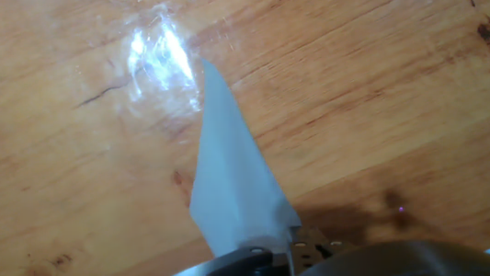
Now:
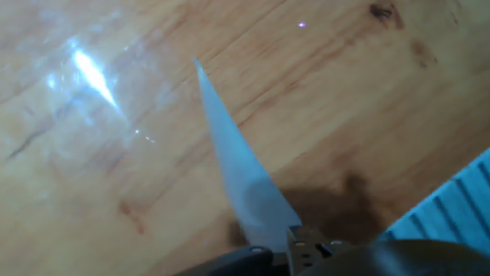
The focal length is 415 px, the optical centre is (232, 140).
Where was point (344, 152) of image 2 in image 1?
[417, 175]
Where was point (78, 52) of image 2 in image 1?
[168, 17]
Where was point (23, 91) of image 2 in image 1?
[109, 43]
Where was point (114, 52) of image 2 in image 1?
[202, 23]
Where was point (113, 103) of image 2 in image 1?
[189, 73]
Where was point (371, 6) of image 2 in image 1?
[480, 26]
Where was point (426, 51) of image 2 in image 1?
out of view
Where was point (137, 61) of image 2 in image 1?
[223, 35]
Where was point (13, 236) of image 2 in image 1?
[68, 180]
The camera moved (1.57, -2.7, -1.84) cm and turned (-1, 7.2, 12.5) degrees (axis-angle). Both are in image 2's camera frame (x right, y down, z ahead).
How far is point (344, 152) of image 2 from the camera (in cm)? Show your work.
In image 1: (417, 175)
Lens distortion: small
Without the rotation = (417, 175) rotated by (1, -7.2, -12.5) degrees = (360, 133)
Disparity in y = 133 − 152 = -19 px
Pixels from centre = 133 − 140 = -7 px
Depth = (focal length × move down − pixels from centre × move ahead) / disparity = (415 × (-2.7) − (-7) × (-1.84)) / (-19) = (-1120.5 − 12.88) / (-19) = -1133.38 / (-19) = 59.7 cm
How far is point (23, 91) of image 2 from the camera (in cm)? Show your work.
In image 1: (109, 43)
Lens distortion: small
Without the rotation = (109, 43) rotated by (1, -7.2, -12.5) degrees = (29, 67)
Disparity in y = 67 − 91 = -24 px
Pixels from centre = 67 − 140 = -73 px
Depth = (focal length × move down − pixels from centre × move ahead) / disparity = (415 × (-2.7) − (-73) × (-1.84)) / (-24) = (-1120.5 − 134.32) / (-24) = -1254.82 / (-24) = 52.3 cm
